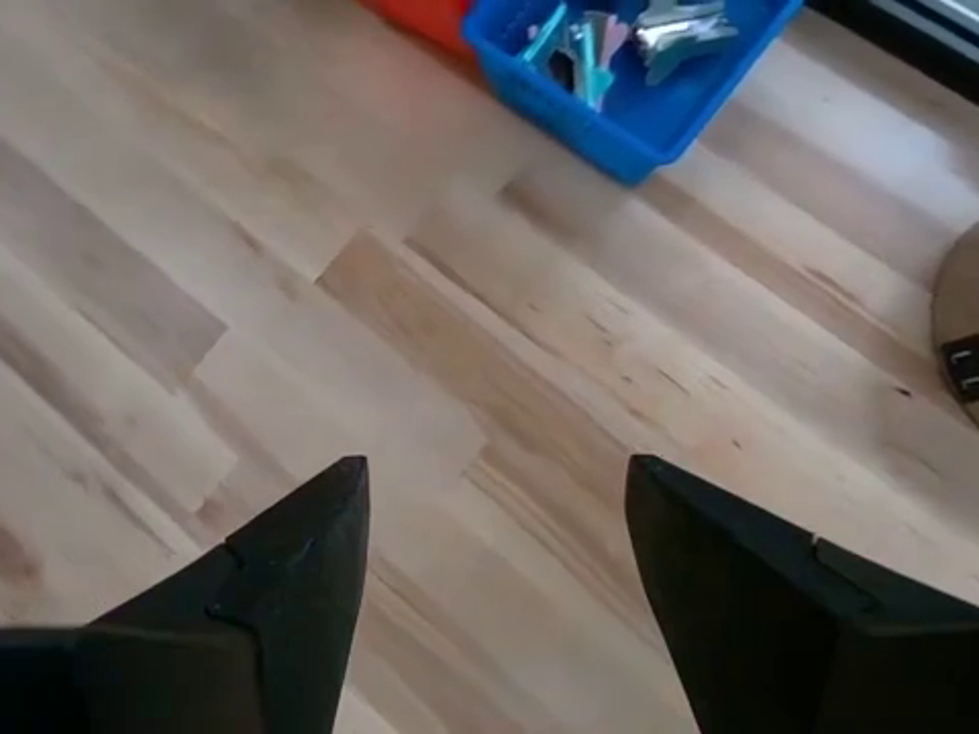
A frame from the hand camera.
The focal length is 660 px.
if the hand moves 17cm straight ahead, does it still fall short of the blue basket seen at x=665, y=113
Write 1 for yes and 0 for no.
1
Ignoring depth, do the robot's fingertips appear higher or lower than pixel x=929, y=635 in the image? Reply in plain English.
The robot's fingertips are higher in the image.
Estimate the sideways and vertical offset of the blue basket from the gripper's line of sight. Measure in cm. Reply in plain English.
The in-plane displacement between the gripper axis and the blue basket amounts to 10.1cm right and 5.9cm up.
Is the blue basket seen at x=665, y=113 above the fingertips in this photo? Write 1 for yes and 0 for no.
1.
